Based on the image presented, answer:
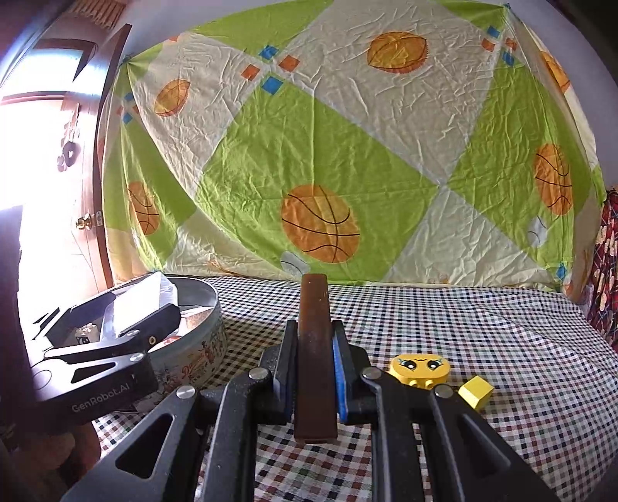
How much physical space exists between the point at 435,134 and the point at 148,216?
0.728m

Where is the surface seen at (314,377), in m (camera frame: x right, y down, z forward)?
(0.001, 0.045, 0.088)

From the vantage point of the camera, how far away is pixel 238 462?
1.55 inches

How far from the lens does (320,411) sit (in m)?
0.077

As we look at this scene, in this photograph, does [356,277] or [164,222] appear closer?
[356,277]

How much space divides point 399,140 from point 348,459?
0.466m

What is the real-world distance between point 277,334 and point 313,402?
25.7 centimetres

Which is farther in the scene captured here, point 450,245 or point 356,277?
point 356,277

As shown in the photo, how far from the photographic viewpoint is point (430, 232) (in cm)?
41.2

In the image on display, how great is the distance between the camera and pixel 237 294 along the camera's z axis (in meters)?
0.472

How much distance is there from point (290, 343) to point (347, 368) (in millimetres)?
28

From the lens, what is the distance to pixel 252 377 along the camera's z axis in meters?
0.073

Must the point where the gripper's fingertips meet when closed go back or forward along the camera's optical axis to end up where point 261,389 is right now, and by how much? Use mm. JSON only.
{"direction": "back", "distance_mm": 59}

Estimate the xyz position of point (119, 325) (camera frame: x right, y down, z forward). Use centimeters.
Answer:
(-14.7, 4.6, 13.4)

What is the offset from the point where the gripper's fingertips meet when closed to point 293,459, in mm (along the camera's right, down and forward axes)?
(-15, 115, 10)

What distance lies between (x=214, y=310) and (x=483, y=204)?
0.491 meters

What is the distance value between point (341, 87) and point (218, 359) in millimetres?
499

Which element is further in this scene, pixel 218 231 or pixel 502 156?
pixel 218 231

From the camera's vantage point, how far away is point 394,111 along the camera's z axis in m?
0.355

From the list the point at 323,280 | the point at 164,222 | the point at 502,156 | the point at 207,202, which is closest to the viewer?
the point at 323,280

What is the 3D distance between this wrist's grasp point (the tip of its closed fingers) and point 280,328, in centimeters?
22.8

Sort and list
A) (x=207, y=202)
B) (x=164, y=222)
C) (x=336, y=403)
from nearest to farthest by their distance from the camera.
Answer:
1. (x=336, y=403)
2. (x=207, y=202)
3. (x=164, y=222)

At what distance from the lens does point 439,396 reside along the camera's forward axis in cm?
6.0

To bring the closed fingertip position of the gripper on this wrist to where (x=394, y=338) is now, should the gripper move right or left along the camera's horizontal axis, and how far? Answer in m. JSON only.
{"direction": "right", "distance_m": 0.112}

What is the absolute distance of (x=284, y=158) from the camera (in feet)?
1.402

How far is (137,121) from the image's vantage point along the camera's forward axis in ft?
1.578

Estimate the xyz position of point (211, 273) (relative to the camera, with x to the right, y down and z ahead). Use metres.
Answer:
(-0.258, 0.020, 0.576)
